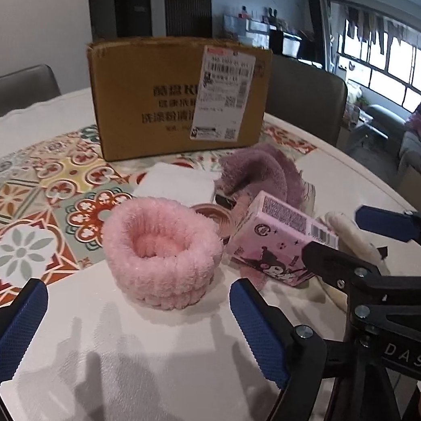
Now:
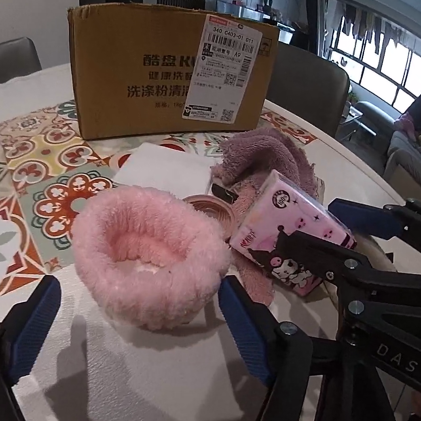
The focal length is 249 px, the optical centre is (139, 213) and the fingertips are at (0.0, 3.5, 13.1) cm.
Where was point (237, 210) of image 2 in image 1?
[235, 214]
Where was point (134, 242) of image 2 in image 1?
[150, 241]
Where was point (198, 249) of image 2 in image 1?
[197, 240]
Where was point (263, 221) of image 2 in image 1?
[256, 224]
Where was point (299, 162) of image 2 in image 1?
[289, 170]
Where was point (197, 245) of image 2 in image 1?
[196, 238]
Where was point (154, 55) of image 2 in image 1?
[162, 86]
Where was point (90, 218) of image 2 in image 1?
[116, 220]
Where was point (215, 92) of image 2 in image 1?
[218, 114]
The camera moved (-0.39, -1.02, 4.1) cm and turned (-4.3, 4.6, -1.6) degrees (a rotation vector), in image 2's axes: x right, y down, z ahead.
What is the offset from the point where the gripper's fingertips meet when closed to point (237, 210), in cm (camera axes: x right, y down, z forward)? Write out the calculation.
In image 1: (235, 214)
Lens distortion: small
Corrected for the turn = (235, 214) rotated by (4.3, -4.6, 1.6) degrees = (213, 198)
Shift in x = 213 - 237 = -24 px
Pixels from centre = 213 - 139 = 74 px
Depth = (focal length · move right - pixels from centre · move ahead) / shift = (249 · (-0.39) - 74 · 4.1) / (-24) = (-97.11 - 303.4) / (-24) = -400.51 / (-24) = 16.7 cm
Right of the camera ≈ 6.9 cm
Down from the camera ≈ -0.2 cm
From the fingertips = (right, down, depth) - fingertips = (6.9, -0.2, 16.7) - (0.0, 3.5, 13.1) = (6.9, -3.7, 3.6) cm
Would the fingertips close on that exact spot? no
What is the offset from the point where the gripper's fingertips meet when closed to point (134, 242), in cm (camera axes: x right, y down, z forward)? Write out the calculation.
In image 1: (150, 241)
Lens distortion: small
Corrected for the turn = (150, 241) rotated by (4.3, -4.6, 1.6) degrees = (129, 222)
Shift in y = 222 - 242 = -20 px
Pixels from centre = 222 - 213 = 9 px
Depth = (focal length · move down - pixels from centre · move ahead) / shift = (249 · (-1.02) - 9 · 4.1) / (-20) = (-253.98 - 36.9) / (-20) = -290.88 / (-20) = 14.5 cm
Right of the camera = (x - centre x) · depth / focal length = (134 - 139) · 14.5 / 249 = -0.3 cm
Down from the camera = (y - centre y) · depth / focal length = (242 - 213) · 14.5 / 249 = 1.7 cm
From the fingertips = (right, down, depth) - fingertips = (-0.3, 1.7, 14.5) - (0.0, 3.5, 13.1) = (-0.3, -1.8, 1.4) cm
Would the fingertips close on that exact spot? no
